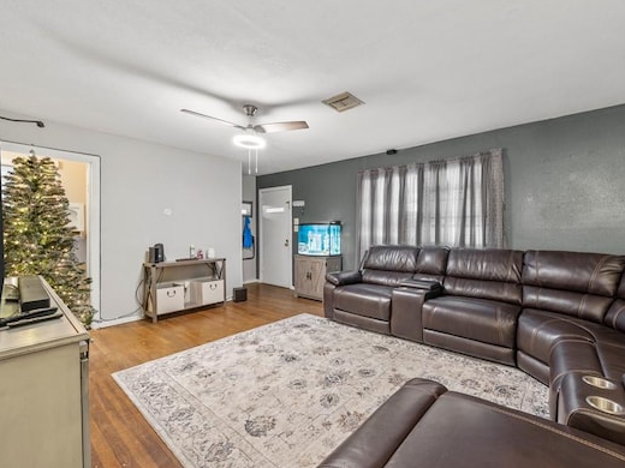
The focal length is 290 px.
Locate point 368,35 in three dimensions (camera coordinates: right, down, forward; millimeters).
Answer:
(383, -1314, 1847)

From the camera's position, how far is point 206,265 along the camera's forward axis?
17.1 ft

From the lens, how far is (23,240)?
10.5 ft

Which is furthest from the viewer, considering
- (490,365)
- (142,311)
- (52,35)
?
(142,311)

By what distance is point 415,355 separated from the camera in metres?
2.85

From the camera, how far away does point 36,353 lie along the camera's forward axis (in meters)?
1.19

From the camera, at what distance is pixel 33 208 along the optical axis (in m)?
3.23

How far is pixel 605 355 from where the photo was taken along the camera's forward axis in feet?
5.40

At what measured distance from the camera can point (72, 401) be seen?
4.13 ft

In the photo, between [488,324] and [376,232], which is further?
[376,232]

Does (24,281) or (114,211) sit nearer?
(24,281)

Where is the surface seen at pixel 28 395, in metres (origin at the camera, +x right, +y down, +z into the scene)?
(-1.03, 0.59, 1.18)

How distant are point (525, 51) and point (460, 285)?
95.7 inches

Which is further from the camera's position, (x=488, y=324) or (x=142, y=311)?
(x=142, y=311)

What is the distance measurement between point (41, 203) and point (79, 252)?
6.32 ft

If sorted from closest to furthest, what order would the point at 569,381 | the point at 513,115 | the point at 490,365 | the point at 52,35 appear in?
1. the point at 569,381
2. the point at 52,35
3. the point at 490,365
4. the point at 513,115

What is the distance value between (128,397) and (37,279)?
112 cm

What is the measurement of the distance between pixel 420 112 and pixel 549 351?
2.54 m

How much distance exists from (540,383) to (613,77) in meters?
2.64

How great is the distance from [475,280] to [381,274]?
127cm

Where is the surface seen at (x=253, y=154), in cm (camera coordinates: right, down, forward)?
(-98, -139, 507)

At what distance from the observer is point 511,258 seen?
310 cm

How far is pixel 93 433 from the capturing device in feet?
6.55
